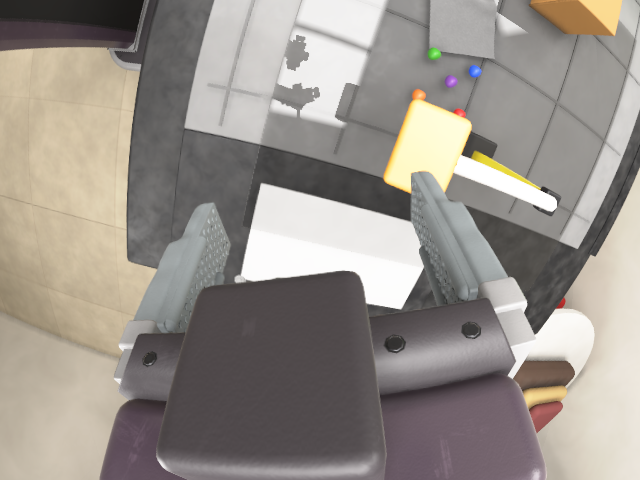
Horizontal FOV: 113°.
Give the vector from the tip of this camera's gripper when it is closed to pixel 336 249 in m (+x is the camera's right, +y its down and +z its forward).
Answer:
(0.038, 0.035, 0.529)

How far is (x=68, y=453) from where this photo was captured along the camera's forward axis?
1181mm

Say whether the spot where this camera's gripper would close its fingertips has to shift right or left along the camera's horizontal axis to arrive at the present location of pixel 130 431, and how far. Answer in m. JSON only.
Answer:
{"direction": "left", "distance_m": 0.040}

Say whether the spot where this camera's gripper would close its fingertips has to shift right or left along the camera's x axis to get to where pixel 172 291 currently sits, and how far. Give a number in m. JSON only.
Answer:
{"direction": "left", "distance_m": 0.050}

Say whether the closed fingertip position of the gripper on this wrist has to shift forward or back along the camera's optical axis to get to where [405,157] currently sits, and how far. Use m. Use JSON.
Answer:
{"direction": "forward", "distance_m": 0.170}

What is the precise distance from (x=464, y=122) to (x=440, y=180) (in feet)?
0.221

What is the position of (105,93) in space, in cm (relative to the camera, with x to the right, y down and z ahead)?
(-94.4, -64.5, 111.0)

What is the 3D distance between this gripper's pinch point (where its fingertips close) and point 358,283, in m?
0.106

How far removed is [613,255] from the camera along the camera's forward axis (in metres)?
1.380

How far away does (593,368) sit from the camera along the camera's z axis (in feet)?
4.351

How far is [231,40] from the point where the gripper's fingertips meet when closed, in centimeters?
48.3

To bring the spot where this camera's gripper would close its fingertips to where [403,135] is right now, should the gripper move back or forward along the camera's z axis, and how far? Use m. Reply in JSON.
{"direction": "forward", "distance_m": 0.163}

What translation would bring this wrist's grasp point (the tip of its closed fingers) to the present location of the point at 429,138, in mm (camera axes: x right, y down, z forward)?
(116, -91, 155)

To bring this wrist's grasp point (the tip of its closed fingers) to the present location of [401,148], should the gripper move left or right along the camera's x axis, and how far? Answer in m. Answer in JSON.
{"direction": "right", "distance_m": 0.089}

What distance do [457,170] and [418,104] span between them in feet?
0.270

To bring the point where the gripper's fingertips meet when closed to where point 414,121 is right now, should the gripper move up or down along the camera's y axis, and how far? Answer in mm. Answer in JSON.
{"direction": "up", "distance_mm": 108}

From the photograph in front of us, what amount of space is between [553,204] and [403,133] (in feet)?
0.847

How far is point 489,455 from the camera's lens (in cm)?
4.3

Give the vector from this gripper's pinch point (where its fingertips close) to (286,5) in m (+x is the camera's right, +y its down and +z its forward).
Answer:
(-0.054, -0.385, 0.294)

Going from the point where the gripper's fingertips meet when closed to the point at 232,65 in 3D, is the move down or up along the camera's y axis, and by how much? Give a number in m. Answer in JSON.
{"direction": "up", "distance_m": 0.289}
